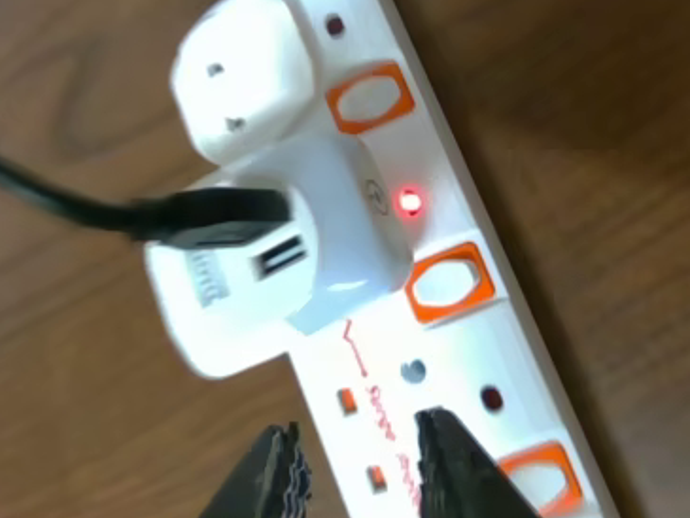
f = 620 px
[INFO] depth separation point (660, 394) to point (186, 447): 7 cm
[INFO] depth separation point (256, 59) to point (159, 84): 5 cm
[INFO] depth separation point (235, 86) to point (27, 12): 8 cm
[INFO] point (258, 78) camera distance: 17 cm
[INFO] true distance point (235, 86) to point (256, 59): 1 cm
[INFO] 3D dist point (27, 12) to point (186, 447): 19 cm
